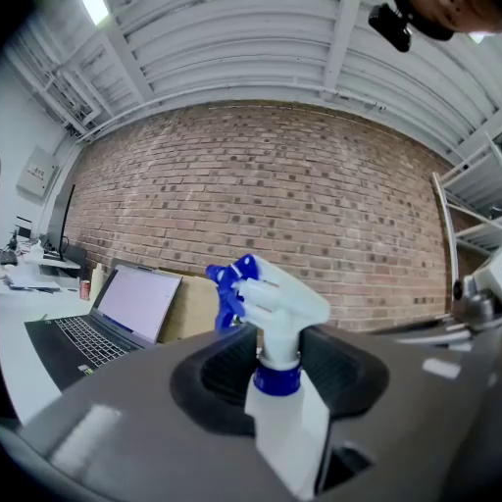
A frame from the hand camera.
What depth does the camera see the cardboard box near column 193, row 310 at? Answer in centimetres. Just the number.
41.9
